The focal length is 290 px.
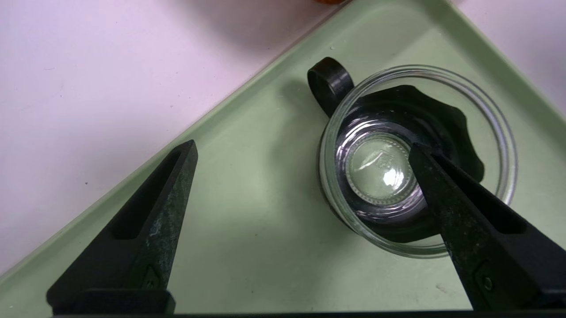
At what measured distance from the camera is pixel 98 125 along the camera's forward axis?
171 mm

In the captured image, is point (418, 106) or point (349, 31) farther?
point (349, 31)

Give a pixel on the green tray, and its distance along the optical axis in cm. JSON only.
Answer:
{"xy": [247, 247], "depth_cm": 15.7}

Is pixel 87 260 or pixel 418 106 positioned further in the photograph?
pixel 418 106

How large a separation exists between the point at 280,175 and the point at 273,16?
0.10 m

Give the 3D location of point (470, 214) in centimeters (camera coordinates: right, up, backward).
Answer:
(5.5, -1.6, -8.2)

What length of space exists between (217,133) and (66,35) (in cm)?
12.0

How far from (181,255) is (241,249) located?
33mm

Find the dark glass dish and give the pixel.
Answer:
(380, 172)

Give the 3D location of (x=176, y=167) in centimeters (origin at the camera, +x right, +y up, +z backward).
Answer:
(-3.7, -0.2, -10.0)

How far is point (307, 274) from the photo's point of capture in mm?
155

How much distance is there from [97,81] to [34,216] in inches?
3.46

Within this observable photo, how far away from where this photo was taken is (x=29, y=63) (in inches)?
7.01

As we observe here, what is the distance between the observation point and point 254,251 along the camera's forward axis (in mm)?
157

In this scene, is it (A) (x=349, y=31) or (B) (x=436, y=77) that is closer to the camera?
(B) (x=436, y=77)

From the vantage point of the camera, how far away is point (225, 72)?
17.4 centimetres

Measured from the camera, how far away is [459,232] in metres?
0.09

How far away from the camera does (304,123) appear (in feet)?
0.55

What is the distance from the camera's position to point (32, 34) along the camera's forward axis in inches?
7.12
